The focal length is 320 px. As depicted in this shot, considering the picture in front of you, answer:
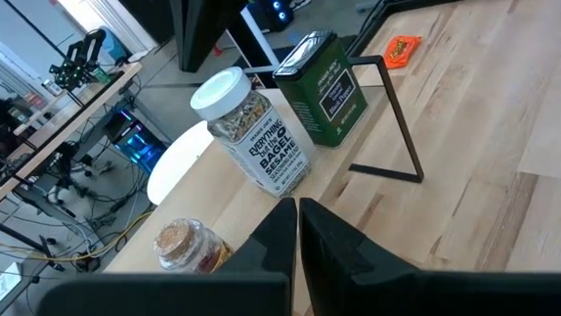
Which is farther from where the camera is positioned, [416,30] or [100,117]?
[100,117]

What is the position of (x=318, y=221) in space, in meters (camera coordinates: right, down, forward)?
(0.010, 0.017, 0.085)

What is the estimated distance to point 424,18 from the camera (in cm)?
62.7

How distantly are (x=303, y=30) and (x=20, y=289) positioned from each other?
315.6 centimetres

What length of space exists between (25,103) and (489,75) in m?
2.828

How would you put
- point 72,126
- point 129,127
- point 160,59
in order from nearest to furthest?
point 72,126 < point 129,127 < point 160,59

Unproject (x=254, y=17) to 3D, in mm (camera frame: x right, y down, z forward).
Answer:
(-278, -1497, 3356)

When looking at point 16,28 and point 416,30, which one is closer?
point 416,30

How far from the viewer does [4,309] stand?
2.200 metres

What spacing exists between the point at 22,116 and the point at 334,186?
2.699 meters

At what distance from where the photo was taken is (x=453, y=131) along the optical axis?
413 mm

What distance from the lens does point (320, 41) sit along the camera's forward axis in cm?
24.7

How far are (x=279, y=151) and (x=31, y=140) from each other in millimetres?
2474

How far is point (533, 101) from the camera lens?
1.264 ft

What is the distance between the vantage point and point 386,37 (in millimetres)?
648

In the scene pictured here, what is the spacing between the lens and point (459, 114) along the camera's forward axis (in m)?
0.426

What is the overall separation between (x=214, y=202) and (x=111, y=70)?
2.395m

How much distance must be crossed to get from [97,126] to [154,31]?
2.911 meters

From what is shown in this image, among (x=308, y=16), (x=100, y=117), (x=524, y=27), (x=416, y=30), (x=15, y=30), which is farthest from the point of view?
(x=15, y=30)

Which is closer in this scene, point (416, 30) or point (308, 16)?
point (416, 30)

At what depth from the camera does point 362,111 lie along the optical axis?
28.7 cm

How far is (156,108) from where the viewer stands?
3.673 meters

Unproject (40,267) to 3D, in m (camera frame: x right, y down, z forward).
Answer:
(-1.765, 0.805, 2.250)
